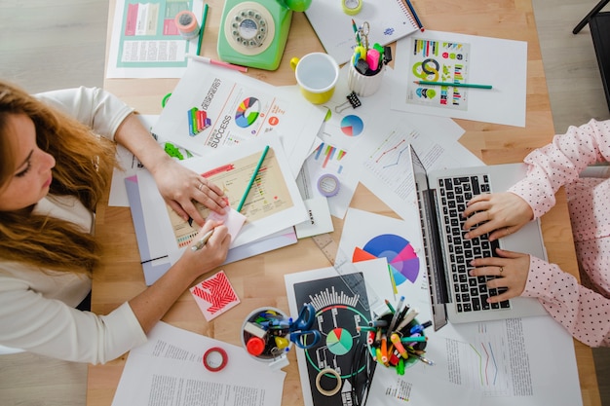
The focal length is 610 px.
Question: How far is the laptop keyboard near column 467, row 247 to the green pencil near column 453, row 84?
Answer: 0.35 m

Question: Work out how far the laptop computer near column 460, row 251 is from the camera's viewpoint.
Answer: 1.22 m

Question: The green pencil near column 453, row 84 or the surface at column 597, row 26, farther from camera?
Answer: the surface at column 597, row 26

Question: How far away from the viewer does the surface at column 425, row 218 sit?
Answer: 1.22 m

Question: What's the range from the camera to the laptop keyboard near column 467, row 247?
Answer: 1.22 m

